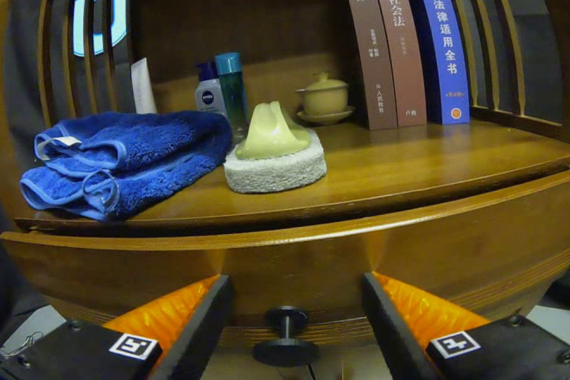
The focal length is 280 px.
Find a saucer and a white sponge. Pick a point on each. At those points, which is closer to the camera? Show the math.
Saucer: pixel (332, 117), depth ≈ 38.9 cm
White sponge: pixel (275, 174), depth ≈ 17.5 cm
Compare the depths: 17.5 < 38.9
Closer: white sponge
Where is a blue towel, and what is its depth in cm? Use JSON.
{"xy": [122, 159], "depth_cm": 17.1}
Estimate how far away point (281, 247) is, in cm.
12.5
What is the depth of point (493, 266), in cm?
13.0
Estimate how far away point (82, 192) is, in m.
0.151
